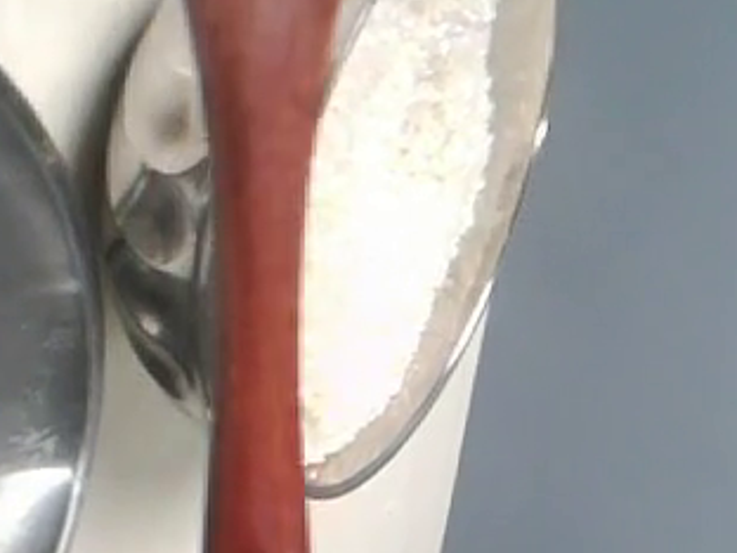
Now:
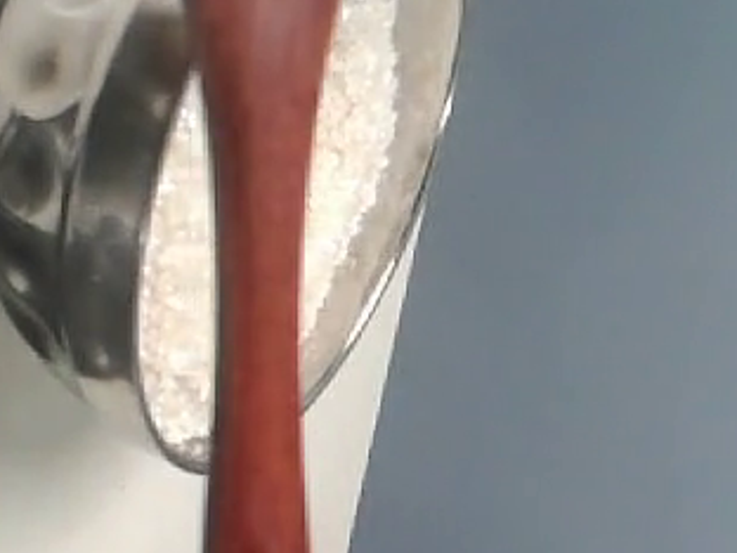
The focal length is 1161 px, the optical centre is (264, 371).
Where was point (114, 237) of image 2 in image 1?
hidden
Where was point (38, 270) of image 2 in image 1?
[171, 314]
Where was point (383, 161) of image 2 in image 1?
[480, 183]
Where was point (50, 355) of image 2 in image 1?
[180, 393]
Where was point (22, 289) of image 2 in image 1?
[154, 332]
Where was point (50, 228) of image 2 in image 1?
[184, 273]
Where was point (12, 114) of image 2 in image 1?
[143, 169]
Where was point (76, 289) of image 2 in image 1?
[211, 332]
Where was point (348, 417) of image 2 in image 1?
[436, 431]
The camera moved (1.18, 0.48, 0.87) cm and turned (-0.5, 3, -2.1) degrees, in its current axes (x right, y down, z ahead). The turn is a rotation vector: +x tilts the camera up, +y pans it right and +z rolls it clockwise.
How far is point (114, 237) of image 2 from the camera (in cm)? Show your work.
In image 1: hidden, so can't triangulate
Depth by eye: about 18.9 cm
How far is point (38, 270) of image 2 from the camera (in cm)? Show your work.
In image 1: (171, 314)
Lens distortion: small
With the camera's turn undone = (171, 314) rotated by (0.5, -3, 2.1) degrees = (112, 299)
Shift in x = 112 - 38 = 74 px
Pixels from centre = 112 - 264 = -152 px
Depth = (focal length * move right - pixels from centre * move ahead) / shift = (1161 * 1.18 - (-152) * 0.87) / 74 = (1369.98 - (-132.24)) / 74 = 1502.22 / 74 = 20.3 cm
